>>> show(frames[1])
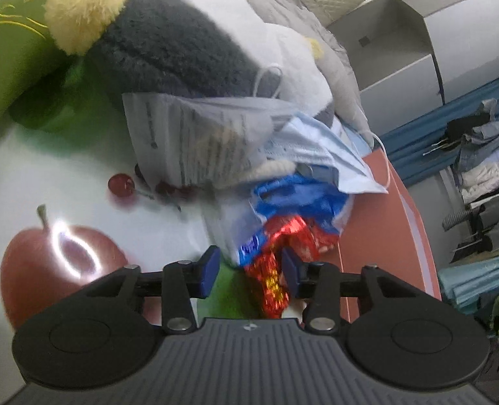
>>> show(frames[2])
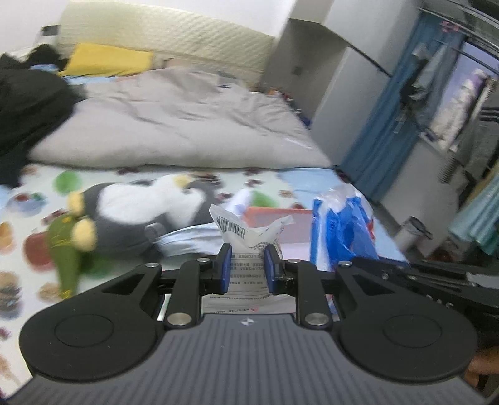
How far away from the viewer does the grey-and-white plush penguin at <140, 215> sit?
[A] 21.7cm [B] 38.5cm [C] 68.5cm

[B] 38.5cm

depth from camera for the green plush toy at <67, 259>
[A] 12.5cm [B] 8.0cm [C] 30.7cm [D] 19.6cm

[C] 30.7cm

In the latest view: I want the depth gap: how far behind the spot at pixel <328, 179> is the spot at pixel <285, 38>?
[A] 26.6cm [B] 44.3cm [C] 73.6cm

[C] 73.6cm

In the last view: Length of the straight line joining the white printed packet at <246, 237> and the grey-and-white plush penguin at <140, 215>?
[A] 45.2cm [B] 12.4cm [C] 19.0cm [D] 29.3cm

[D] 29.3cm

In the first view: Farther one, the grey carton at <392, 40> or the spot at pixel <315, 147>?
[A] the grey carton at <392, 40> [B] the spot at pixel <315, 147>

[A] the grey carton at <392, 40>

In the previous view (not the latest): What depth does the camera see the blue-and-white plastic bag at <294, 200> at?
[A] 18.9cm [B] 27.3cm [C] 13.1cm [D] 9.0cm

[A] 18.9cm

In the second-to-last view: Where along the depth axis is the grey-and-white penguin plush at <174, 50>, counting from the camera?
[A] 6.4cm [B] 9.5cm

[B] 9.5cm

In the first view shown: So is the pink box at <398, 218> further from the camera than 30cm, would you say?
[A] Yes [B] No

[B] No

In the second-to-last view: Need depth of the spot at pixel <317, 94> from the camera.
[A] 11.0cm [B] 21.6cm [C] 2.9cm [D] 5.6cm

[B] 21.6cm

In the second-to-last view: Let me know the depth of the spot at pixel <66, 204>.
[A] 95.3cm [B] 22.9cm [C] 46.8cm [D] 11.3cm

[D] 11.3cm

